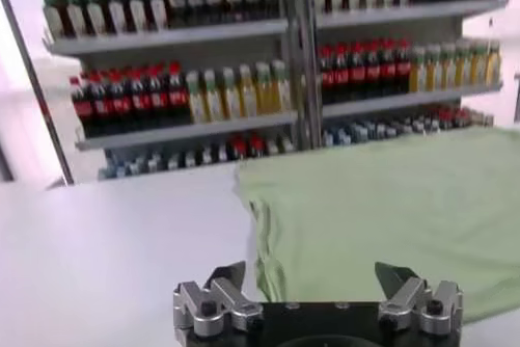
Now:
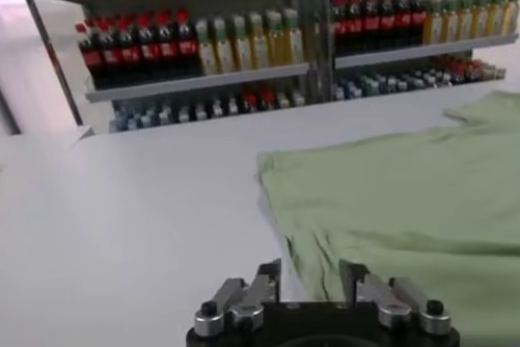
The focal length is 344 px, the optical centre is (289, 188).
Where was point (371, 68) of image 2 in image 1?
[359, 116]
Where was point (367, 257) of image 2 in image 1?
hidden
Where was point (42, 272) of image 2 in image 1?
out of view
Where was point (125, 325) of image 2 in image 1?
out of view
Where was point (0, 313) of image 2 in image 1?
out of view
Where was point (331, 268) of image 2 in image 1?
out of view
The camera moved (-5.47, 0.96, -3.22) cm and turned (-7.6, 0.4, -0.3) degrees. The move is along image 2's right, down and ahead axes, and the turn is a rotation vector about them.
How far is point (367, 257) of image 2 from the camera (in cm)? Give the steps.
Same point in image 1: hidden, so can't triangulate
Estimated depth ≈ 29.5 cm
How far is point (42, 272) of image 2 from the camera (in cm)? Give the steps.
Same point in image 1: out of view, so can't triangulate
Estimated depth ≈ 32.4 cm
